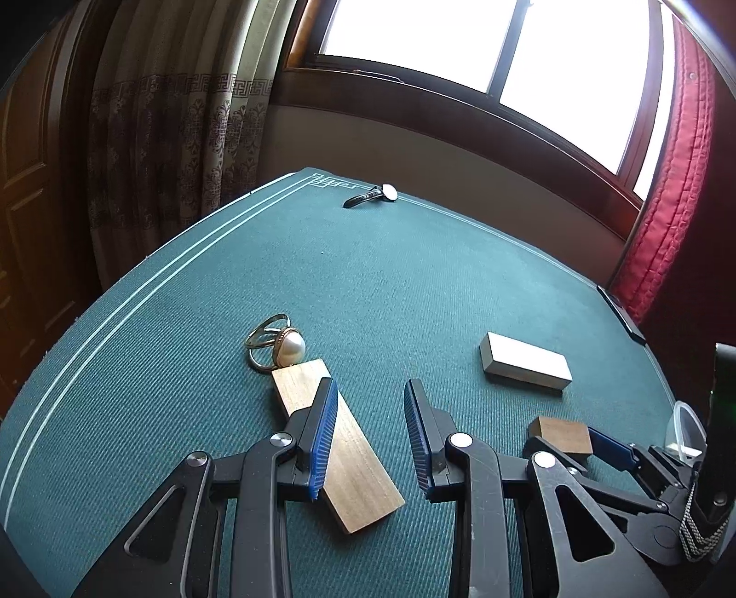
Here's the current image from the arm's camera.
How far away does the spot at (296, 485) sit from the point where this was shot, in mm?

Around 63mm.

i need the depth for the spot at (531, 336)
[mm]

It's 253mm away.

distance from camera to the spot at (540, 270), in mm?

It's about 402mm away.

